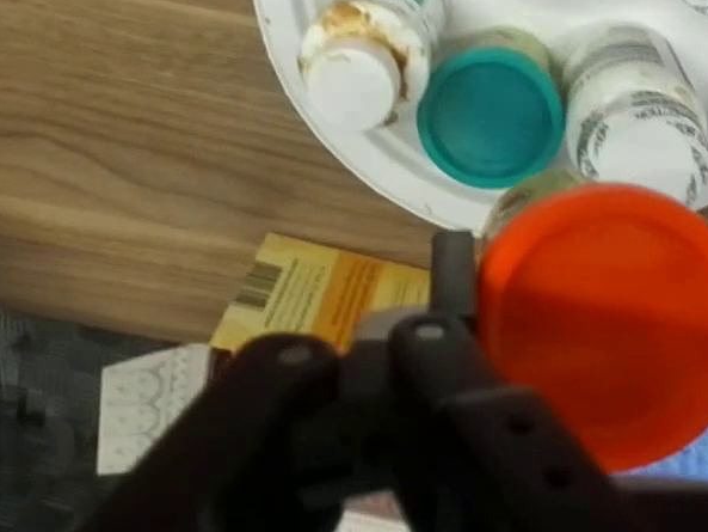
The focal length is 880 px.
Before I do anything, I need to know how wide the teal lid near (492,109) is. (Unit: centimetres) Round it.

5 cm

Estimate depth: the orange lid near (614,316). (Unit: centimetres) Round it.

15 cm

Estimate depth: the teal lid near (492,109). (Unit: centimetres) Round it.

31 cm

